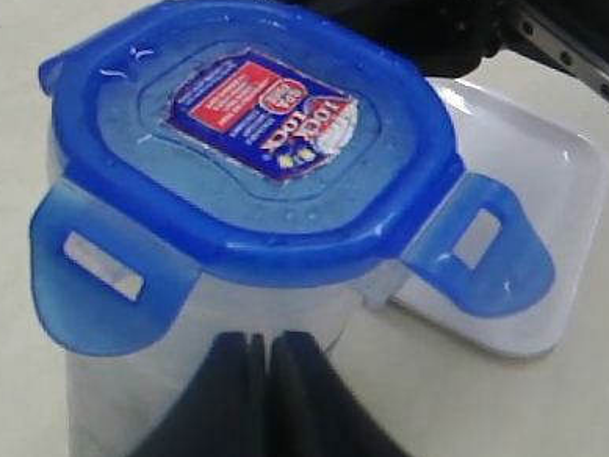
Query: Give the depth of the spot at pixel column 102, row 118 relative to the camera. Round it.
Result: About 0.16 metres.
Query: What's the depth to the spot at pixel column 482, row 169? Round it.
Result: About 0.46 metres.
Query: The spot at pixel column 102, row 118 from the spot at pixel column 190, row 10, distance? Round it.
Result: About 0.04 metres.
Query: What is the depth value of the spot at pixel column 190, row 10? Round it.
Result: About 0.19 metres.
Query: Which is further into the scene, the spot at pixel column 461, row 68 or the spot at pixel column 329, row 259?
Result: The spot at pixel column 461, row 68.
Query: Estimate the distance from the camera to the spot at pixel column 229, row 276. Round it.
Result: About 0.14 metres.
